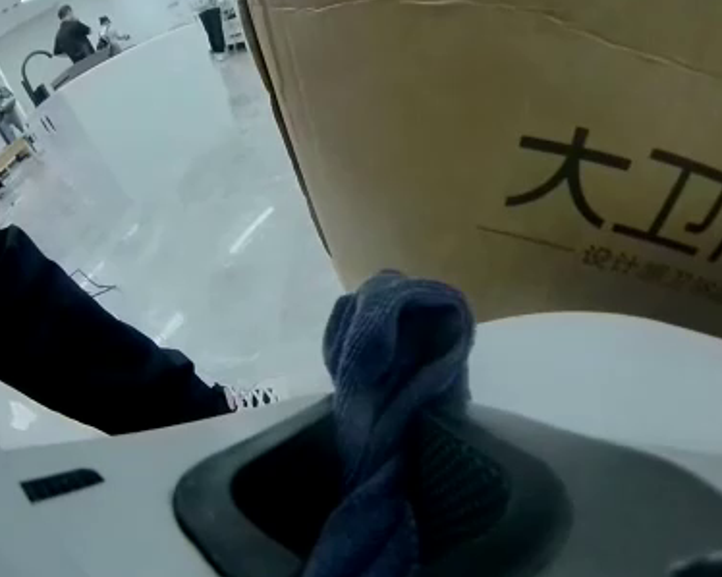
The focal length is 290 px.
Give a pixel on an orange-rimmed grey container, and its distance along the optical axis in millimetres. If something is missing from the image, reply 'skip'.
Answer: skip
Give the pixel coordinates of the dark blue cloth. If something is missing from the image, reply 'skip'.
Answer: (388, 423)
